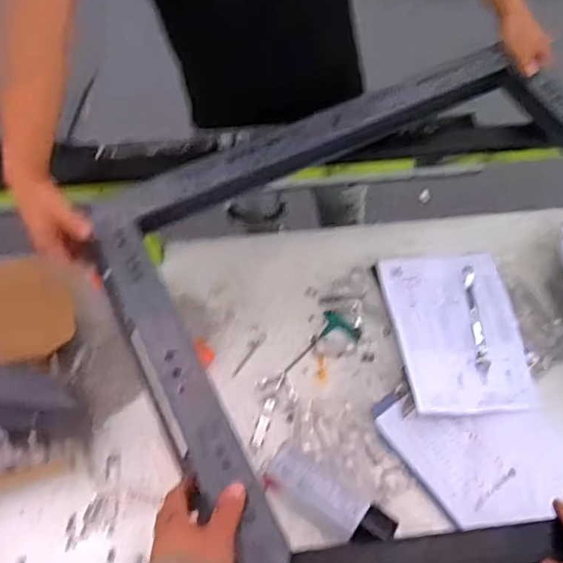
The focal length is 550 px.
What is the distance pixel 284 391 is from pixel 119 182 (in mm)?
457

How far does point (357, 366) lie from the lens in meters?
0.909

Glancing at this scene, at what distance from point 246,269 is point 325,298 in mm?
156

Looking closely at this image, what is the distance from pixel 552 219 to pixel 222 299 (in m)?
0.625

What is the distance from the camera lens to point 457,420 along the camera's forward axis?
32.74 inches

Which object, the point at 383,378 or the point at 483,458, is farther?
the point at 383,378

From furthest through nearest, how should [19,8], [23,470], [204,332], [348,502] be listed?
[204,332], [23,470], [348,502], [19,8]

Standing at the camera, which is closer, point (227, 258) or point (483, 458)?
point (483, 458)

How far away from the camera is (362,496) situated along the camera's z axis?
797 millimetres

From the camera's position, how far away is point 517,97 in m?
0.851

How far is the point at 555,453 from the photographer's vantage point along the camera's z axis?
0.796 m

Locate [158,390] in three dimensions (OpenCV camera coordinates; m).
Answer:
(-0.134, 0.122, 0.627)

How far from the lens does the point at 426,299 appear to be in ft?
3.068

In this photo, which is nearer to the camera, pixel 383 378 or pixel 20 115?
pixel 20 115

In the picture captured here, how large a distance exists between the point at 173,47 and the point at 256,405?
603 mm

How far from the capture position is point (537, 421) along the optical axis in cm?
81.6

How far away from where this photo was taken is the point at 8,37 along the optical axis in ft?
2.265

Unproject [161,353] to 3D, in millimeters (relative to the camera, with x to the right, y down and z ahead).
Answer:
(-132, 81, 631)

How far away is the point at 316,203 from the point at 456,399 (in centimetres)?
71.5

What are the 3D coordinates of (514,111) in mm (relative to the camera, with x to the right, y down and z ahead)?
(372, -270, 856)

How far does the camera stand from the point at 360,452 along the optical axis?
845mm

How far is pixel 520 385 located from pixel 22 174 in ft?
2.508

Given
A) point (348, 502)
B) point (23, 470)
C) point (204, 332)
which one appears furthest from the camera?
point (204, 332)
